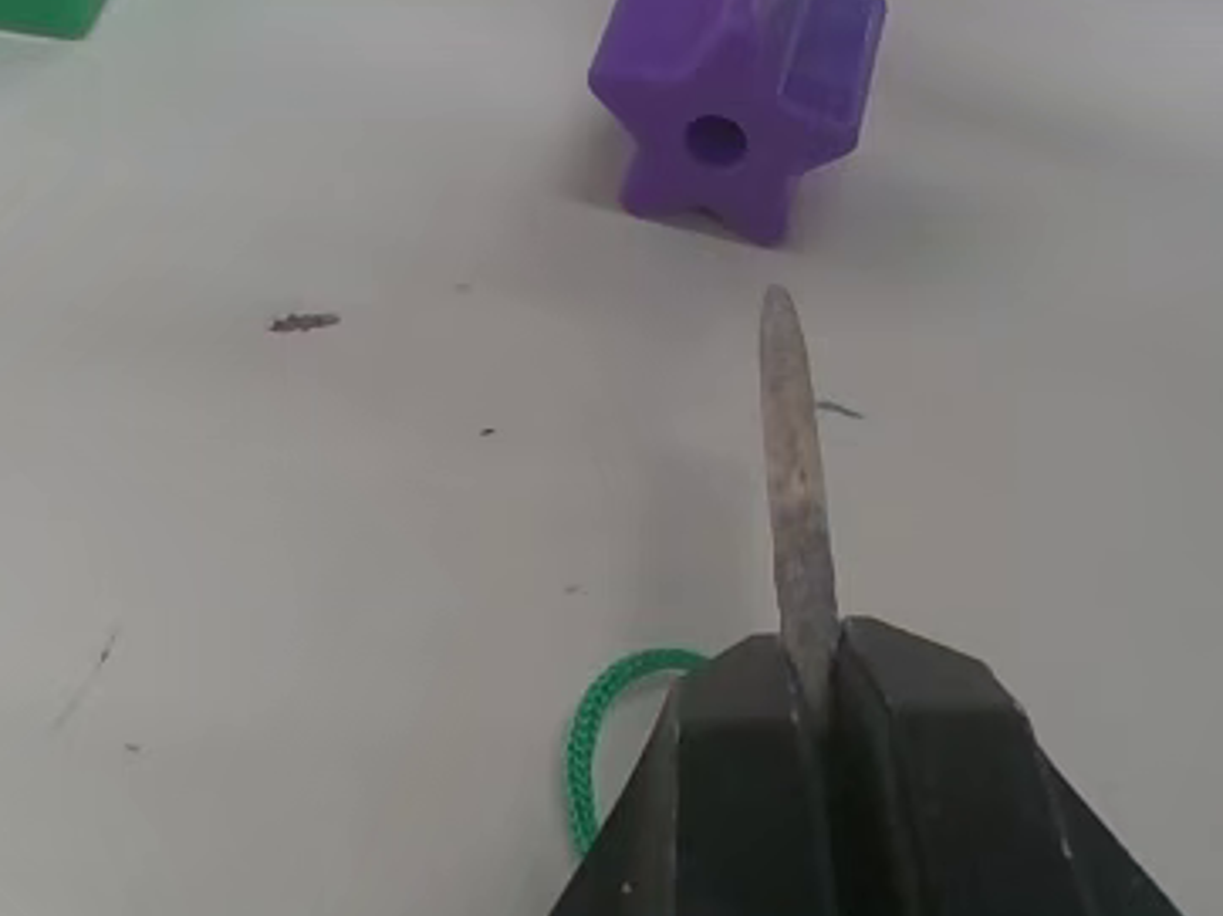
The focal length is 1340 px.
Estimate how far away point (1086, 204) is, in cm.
18.0
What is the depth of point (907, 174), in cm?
17.8
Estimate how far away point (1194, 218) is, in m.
0.182
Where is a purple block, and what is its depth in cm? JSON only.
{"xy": [738, 65], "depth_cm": 14.5}
